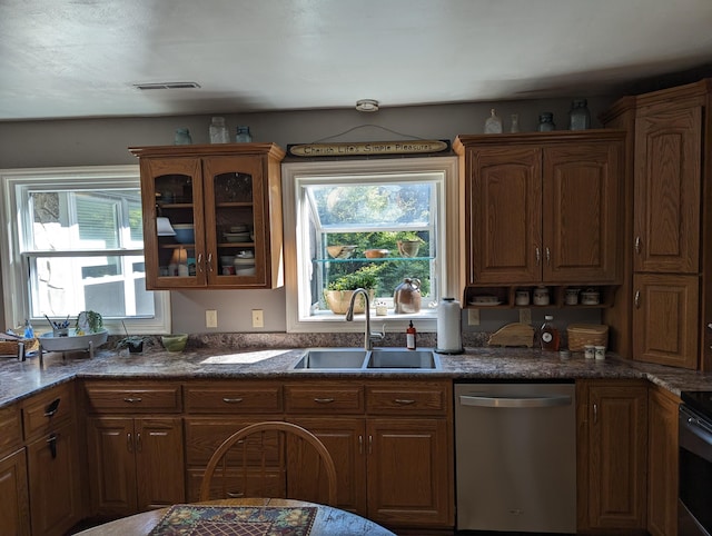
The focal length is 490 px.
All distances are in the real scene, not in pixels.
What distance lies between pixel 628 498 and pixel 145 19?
3018 mm

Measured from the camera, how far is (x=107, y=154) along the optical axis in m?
3.20

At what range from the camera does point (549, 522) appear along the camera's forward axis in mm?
2455

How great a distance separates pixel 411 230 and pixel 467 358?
0.93 m

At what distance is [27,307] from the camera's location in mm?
3330

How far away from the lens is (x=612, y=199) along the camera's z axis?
2617 millimetres

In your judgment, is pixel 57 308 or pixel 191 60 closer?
pixel 191 60

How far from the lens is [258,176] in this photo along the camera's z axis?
9.30 feet

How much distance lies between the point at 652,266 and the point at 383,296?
5.13ft

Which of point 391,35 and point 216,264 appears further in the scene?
point 216,264

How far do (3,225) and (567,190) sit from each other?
3559 millimetres

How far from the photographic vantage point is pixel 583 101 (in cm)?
276

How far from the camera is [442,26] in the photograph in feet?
6.28

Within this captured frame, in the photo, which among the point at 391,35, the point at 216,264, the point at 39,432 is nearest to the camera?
the point at 391,35

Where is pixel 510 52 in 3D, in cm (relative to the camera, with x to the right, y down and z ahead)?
(69, -97, 221)

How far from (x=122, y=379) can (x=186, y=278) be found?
65 cm

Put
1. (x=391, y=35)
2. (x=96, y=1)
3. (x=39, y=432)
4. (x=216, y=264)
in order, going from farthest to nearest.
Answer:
(x=216, y=264)
(x=39, y=432)
(x=391, y=35)
(x=96, y=1)

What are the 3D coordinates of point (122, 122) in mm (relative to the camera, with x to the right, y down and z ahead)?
(-1514, -943, 3182)

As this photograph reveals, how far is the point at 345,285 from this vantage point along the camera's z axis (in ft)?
10.7

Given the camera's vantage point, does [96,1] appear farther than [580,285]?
No

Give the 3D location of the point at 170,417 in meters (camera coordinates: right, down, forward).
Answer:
(-0.98, 0.79, 2.59)

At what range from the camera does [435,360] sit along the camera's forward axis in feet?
8.89

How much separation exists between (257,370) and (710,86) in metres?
2.59
